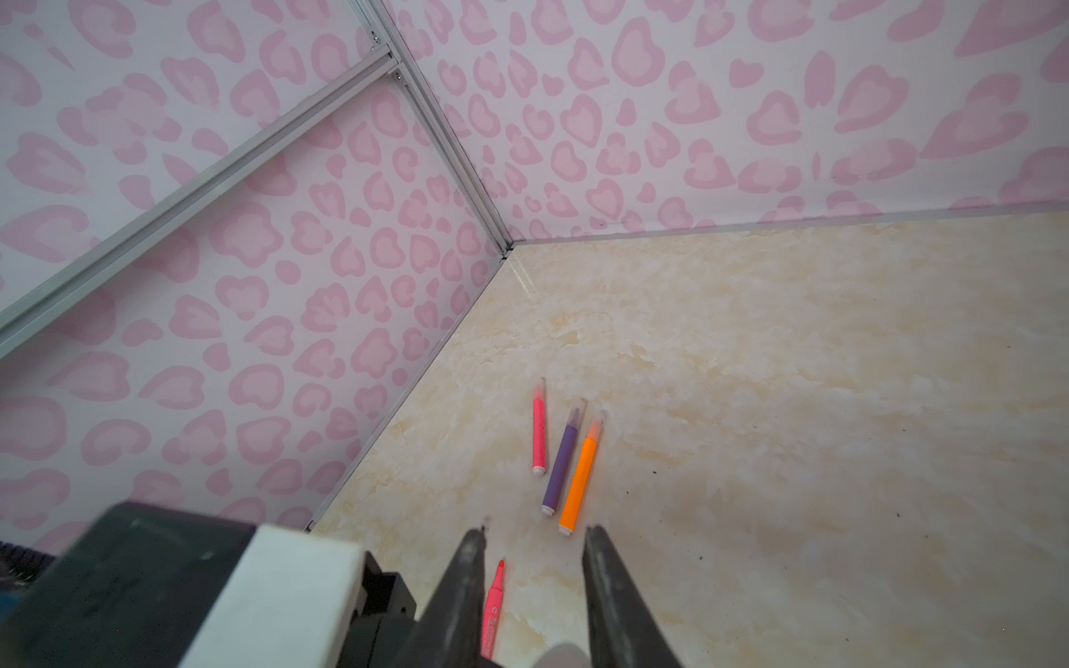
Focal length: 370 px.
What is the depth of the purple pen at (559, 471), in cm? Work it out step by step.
Actual size: about 13.8 cm
Opposite edges: (546, 514), (581, 399)
Size in the image = sqrt((581 - 546)^2 + (514 - 399)^2) = 120 px
Depth = focal length * actual size / size in the image = 370 * 13.8 / 120 = 42.5 cm
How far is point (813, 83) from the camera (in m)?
0.423
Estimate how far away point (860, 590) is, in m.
0.268
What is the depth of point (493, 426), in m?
0.530
